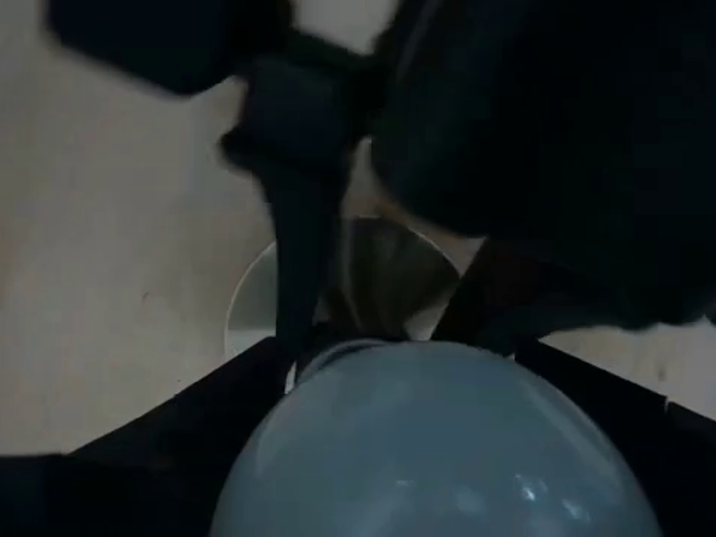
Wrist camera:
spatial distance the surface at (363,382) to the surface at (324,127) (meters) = 0.061
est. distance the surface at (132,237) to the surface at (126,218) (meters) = 0.008
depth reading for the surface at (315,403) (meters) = 0.063
